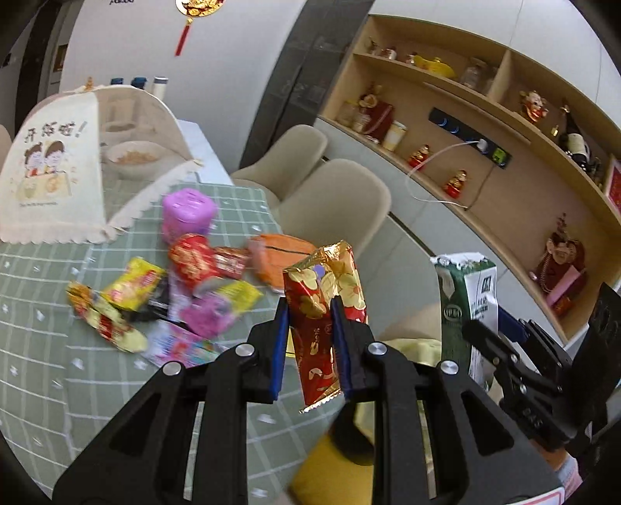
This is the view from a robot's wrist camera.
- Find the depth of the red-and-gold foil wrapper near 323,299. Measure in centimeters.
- 11.4 cm, roughly.
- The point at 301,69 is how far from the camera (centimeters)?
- Estimated at 134.5 cm.
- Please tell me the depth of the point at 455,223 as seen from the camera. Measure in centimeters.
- Estimated at 77.6 cm.
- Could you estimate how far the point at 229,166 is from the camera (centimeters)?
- The camera is 212.6 cm from the point at 229,166.
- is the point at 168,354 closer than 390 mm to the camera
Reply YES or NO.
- YES
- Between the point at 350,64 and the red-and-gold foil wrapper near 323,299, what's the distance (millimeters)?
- Best guess: 1460 mm.
